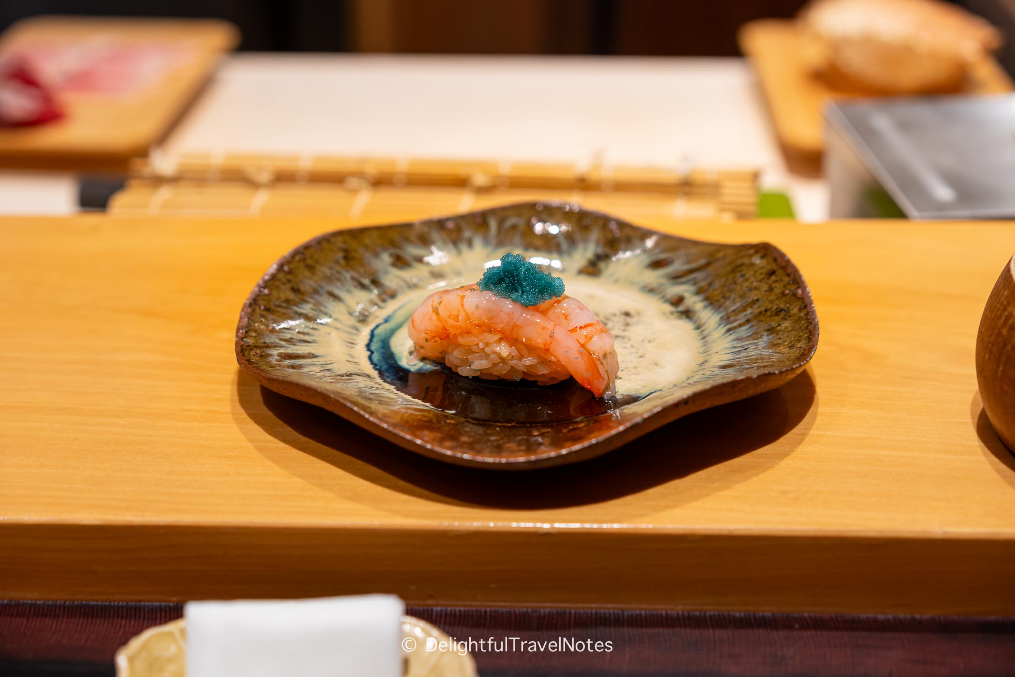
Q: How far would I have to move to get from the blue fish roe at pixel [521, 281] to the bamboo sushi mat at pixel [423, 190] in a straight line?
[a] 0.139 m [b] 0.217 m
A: [b] 0.217 m
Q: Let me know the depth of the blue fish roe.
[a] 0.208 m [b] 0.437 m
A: [b] 0.437 m
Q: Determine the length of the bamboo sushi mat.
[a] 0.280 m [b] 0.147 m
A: [a] 0.280 m
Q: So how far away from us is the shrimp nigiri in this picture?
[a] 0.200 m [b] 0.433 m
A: [b] 0.433 m
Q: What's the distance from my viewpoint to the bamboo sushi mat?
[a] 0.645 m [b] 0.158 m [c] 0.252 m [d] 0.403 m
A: [a] 0.645 m
